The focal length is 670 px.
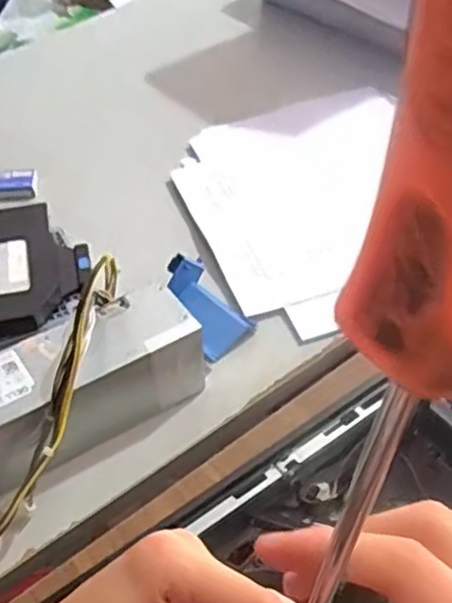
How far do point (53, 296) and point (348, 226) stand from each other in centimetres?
29.0

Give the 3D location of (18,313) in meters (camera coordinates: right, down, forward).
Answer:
(-0.161, 0.012, 0.522)

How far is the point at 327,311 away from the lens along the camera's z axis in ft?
1.949

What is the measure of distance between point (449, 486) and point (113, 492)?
243 mm

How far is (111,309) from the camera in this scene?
50.7 cm

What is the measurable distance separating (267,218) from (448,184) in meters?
0.590

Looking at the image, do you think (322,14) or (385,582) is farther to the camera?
(322,14)

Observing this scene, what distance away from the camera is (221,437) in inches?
19.90

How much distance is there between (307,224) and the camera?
0.664m

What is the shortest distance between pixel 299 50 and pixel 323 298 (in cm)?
52.2

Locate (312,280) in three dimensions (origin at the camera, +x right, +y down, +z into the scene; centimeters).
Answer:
(7.6, -1.4, 62.0)

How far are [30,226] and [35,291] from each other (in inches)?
2.69

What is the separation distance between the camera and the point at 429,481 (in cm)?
47.6

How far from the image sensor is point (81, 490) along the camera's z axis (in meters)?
0.468

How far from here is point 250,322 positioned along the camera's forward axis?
0.578 meters

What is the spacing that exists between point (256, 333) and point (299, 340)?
1.44 inches

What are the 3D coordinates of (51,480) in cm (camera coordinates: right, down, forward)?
(-12.8, 13.0, 46.8)

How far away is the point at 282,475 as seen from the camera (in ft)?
1.291

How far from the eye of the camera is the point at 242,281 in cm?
61.4
